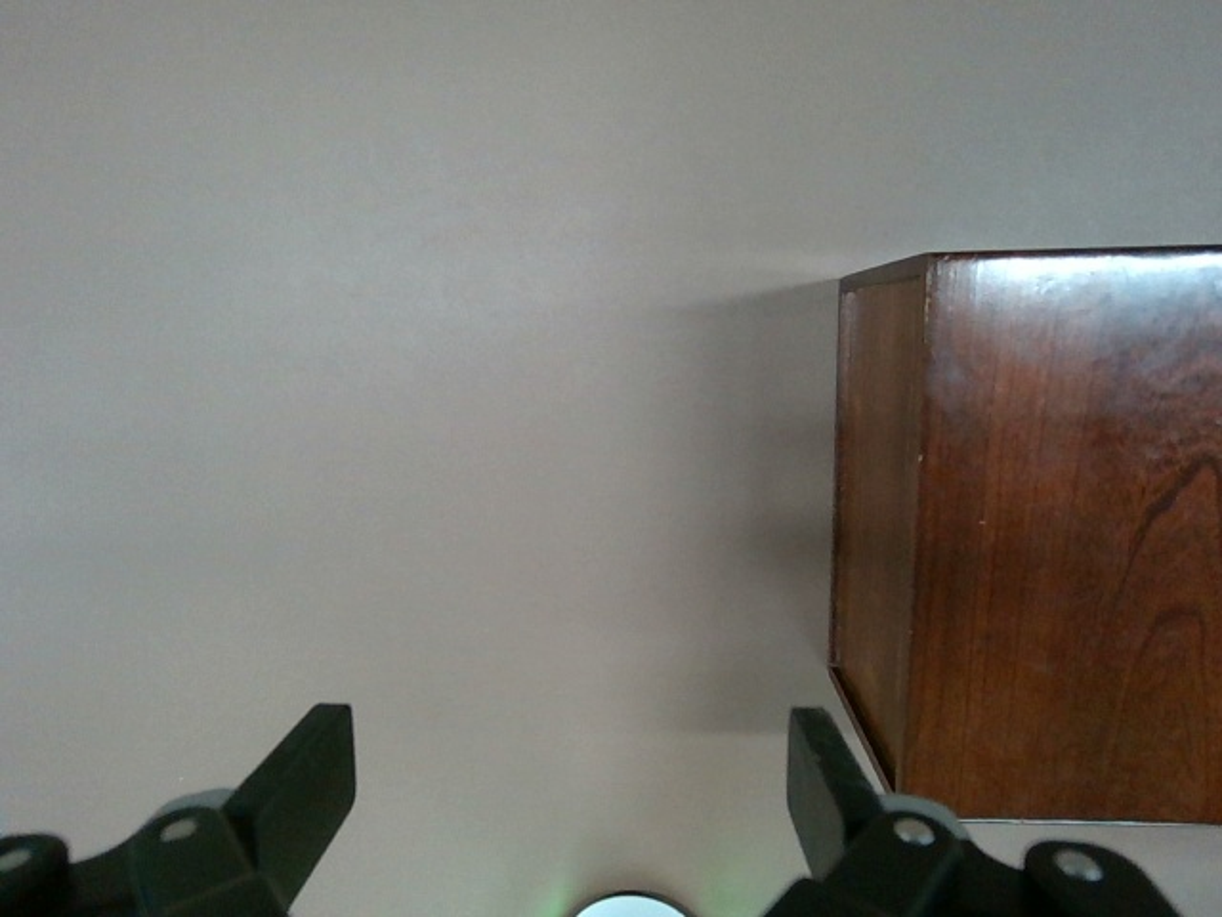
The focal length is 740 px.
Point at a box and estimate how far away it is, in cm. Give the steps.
Position in the image: (1041, 537)
Opposite edges: (1026, 253), (1026, 816)
Size in the image = 816 - 253 = 563 px
True size ~ 33.7 cm
Distance = focal length * true size / size in the image = 740 * 33.7 / 563 = 44.3 cm
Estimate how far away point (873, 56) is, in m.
0.57
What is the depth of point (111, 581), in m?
0.69
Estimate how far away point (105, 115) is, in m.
0.62
